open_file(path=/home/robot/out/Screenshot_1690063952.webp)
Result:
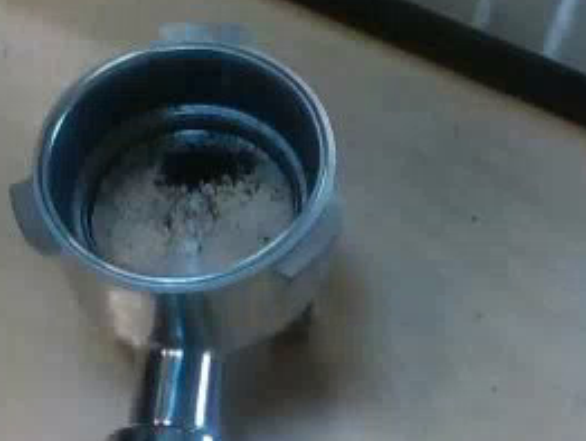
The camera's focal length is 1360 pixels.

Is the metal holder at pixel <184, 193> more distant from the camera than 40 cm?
Nope.

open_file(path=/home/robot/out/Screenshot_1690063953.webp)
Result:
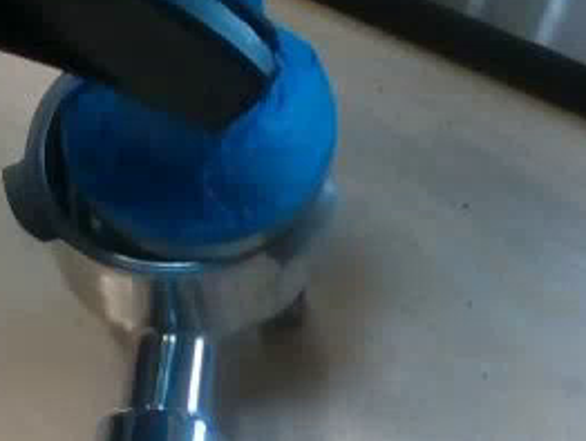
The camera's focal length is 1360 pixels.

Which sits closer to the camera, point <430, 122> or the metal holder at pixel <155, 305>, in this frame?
The metal holder at pixel <155, 305>.

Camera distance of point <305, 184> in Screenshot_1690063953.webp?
Around 24.1 cm.

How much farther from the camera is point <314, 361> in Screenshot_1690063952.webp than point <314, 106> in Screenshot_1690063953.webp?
6.9 cm.

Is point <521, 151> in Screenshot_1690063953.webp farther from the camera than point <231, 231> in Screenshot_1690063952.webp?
Yep.

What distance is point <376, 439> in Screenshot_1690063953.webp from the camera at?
Around 29.7 cm.

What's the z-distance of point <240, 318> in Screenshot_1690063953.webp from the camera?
Around 26.6 cm.

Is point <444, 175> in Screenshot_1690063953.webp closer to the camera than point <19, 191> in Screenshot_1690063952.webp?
Nope.

